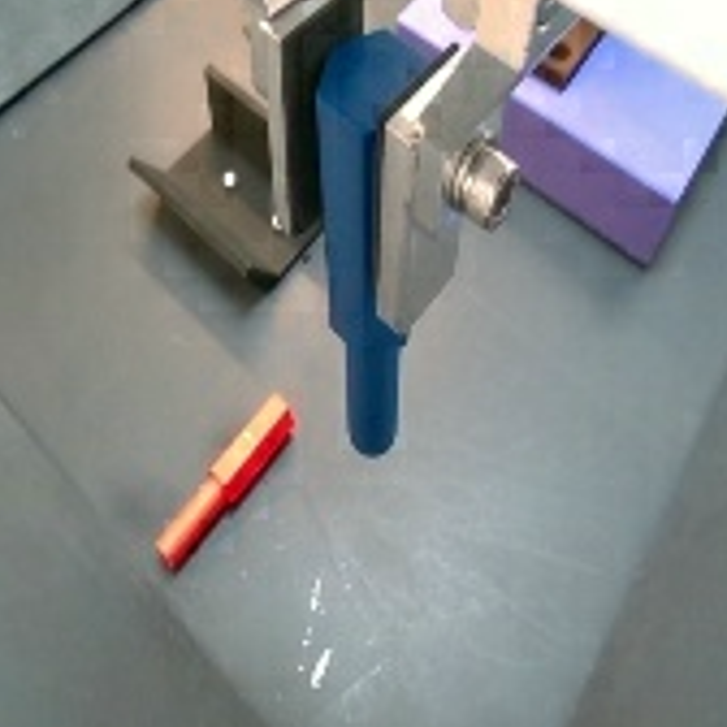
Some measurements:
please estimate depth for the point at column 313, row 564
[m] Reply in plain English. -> The camera sees the point at column 313, row 564 at a depth of 0.396 m.
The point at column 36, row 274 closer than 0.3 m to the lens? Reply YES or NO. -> NO
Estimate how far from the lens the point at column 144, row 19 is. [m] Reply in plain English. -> The scene depth at the point at column 144, row 19 is 0.605 m.
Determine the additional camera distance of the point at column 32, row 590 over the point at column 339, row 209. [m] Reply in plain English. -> The extra depth of the point at column 32, row 590 over the point at column 339, row 209 is 0.186 m.
